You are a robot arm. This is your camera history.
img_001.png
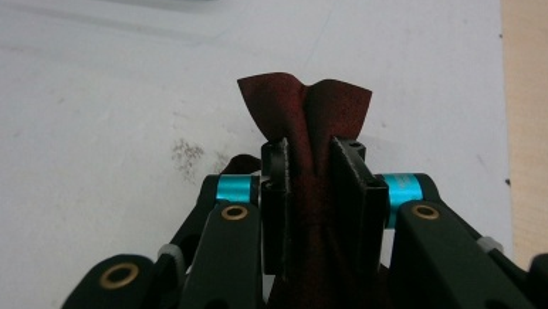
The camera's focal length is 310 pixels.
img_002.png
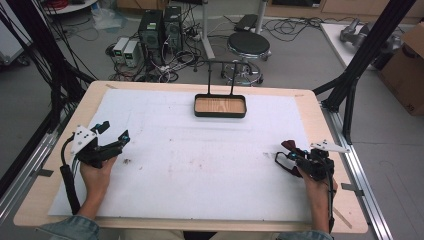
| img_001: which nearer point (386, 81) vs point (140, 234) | point (140, 234) |
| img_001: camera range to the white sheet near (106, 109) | 20.1 centimeters |
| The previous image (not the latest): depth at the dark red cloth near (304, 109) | 12.7 centimeters |
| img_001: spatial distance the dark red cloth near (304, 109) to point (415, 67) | 11.6 centimeters |
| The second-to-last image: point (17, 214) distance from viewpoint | 16.0 centimeters |
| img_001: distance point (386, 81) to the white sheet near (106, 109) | 18.2 centimeters |
